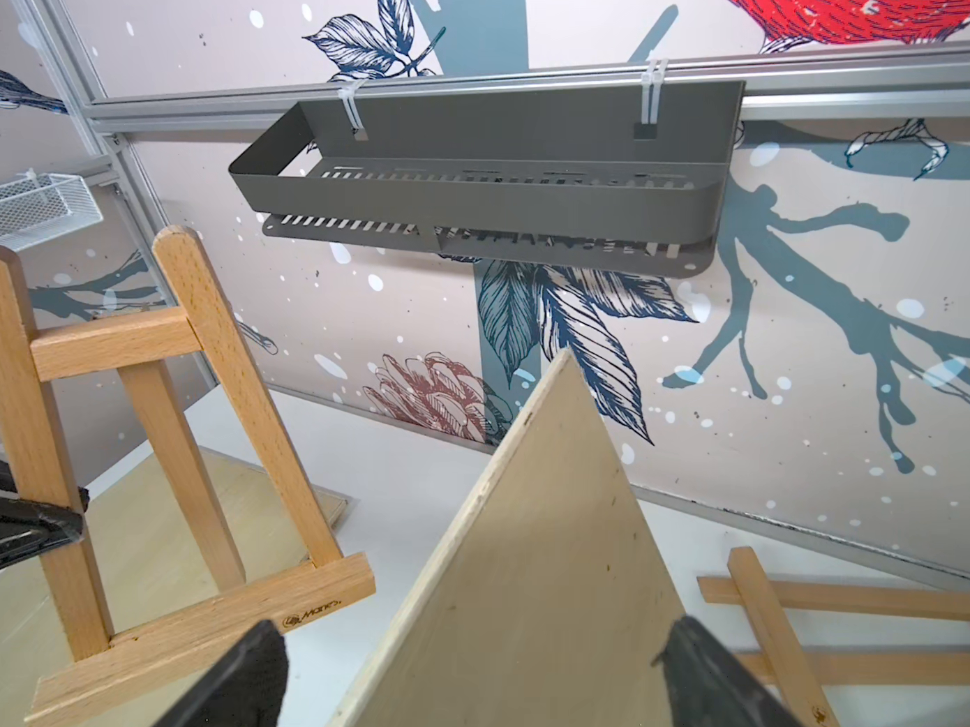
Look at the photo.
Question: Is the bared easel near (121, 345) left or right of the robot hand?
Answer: left

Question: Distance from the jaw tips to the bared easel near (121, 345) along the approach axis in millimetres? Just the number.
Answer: 142

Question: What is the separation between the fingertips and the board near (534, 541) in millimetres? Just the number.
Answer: 115

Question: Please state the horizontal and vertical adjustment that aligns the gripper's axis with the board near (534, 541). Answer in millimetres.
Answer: 24 to the right, 65 down

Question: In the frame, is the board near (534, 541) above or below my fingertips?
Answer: above

